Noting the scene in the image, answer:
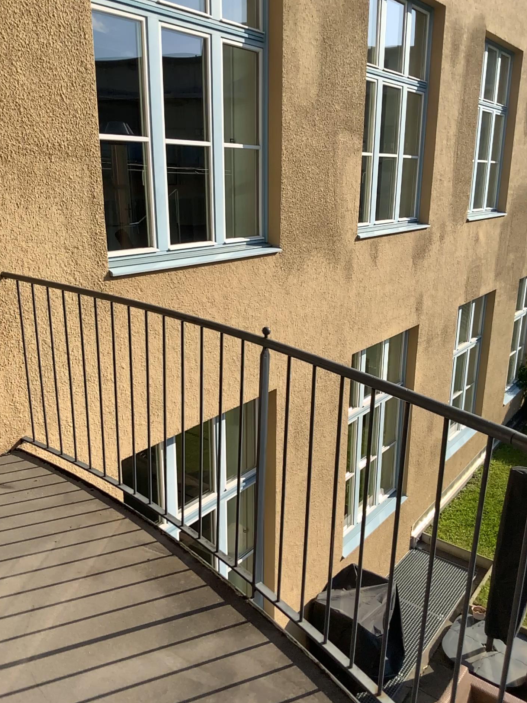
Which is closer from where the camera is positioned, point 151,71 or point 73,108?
point 73,108

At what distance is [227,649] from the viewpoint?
2.01 metres

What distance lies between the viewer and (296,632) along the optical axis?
204 centimetres

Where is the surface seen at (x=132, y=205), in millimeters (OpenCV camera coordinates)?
(-914, -1015, 4139)

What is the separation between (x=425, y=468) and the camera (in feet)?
4.93

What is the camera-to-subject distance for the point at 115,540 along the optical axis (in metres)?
2.60

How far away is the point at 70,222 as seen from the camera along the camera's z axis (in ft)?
11.4

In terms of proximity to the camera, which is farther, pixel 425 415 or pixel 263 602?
pixel 263 602

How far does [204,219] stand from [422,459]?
3419 millimetres

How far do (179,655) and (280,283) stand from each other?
3.34 meters

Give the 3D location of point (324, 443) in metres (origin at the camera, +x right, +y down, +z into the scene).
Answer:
(0.19, 0.29, 1.87)

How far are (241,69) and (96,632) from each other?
4104 mm

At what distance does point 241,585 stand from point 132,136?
9.91 ft

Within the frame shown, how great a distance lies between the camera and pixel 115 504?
2872 mm

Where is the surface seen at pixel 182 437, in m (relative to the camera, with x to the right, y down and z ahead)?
(-0.33, 0.35, 2.39)

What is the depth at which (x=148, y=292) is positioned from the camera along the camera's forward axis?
4.12 meters

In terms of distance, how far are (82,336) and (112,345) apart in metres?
0.23

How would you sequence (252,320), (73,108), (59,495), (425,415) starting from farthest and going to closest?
(252,320) → (73,108) → (59,495) → (425,415)

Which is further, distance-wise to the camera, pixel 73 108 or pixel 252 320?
pixel 252 320

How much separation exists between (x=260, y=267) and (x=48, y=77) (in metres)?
2.15

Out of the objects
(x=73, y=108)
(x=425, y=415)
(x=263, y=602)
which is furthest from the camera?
(x=73, y=108)

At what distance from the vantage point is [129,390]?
4033mm

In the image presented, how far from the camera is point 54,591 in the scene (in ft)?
7.52
